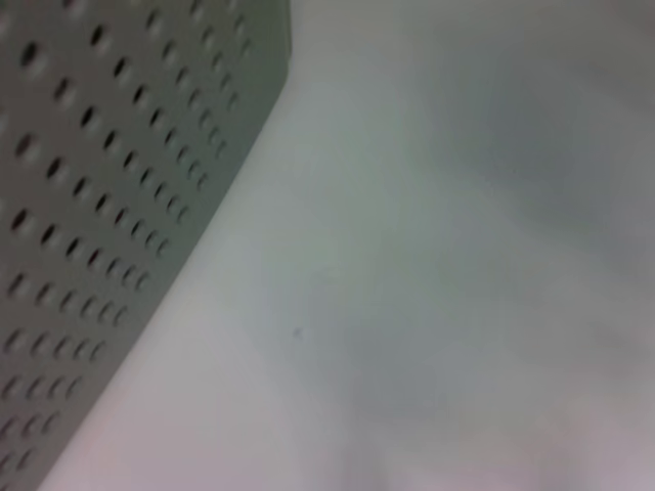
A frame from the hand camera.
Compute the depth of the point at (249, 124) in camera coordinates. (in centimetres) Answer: 18.5 cm
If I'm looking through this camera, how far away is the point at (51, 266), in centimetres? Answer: 11.9 cm
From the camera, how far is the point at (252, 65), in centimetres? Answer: 16.4 cm
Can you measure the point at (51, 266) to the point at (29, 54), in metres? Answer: 0.047 m
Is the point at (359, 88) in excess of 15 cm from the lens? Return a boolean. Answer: true
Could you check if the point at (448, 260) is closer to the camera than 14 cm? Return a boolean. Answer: false
